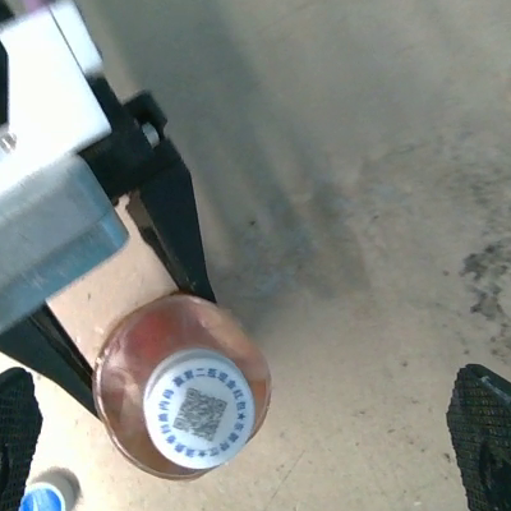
Q1. Which would hide a larger part of the camera image when carried close to the lens, the amber-brown plastic tea bottle at (182, 385) or the printed code?
A1. The amber-brown plastic tea bottle

Q2. If only a small patch of counter is free, is the printed code the better one to put there rather than the amber-brown plastic tea bottle at (182, 385)?
A2. Yes

